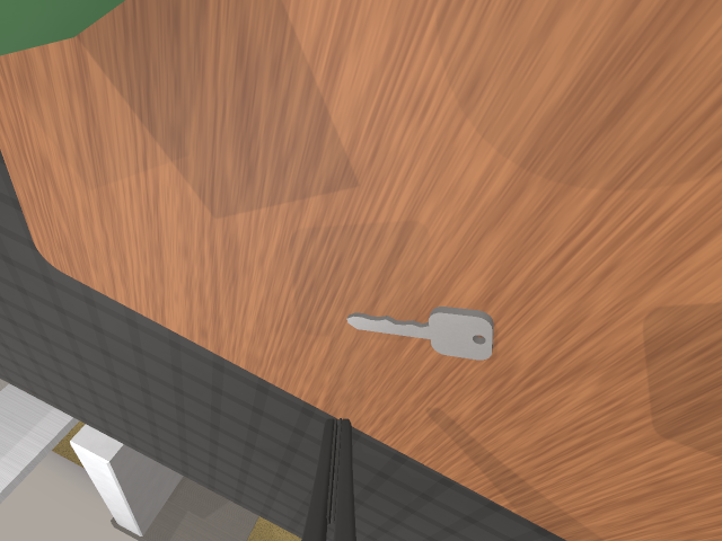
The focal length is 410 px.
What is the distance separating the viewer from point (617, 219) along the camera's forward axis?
3.68 inches

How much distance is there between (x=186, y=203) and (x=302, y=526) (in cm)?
29.9

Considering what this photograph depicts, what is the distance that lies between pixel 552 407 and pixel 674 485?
2.03 inches

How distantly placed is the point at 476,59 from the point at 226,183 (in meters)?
0.080

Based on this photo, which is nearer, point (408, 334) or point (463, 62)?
point (463, 62)

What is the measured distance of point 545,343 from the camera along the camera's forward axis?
0.405ft

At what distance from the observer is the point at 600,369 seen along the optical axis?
12.2 cm

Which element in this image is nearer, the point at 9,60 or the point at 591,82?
the point at 591,82

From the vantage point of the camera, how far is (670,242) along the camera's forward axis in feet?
0.304

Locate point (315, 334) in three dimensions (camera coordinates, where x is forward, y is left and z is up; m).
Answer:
(0.161, 0.018, -0.025)

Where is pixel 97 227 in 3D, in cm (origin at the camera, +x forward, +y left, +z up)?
(16.8, 10.7, 1.8)

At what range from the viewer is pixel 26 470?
1.198 metres

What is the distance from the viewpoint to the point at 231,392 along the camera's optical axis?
0.224 m

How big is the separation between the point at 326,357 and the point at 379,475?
96 millimetres

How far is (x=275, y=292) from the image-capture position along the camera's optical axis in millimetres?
154

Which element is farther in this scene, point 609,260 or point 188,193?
point 188,193

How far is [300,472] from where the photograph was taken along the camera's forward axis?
0.261 m
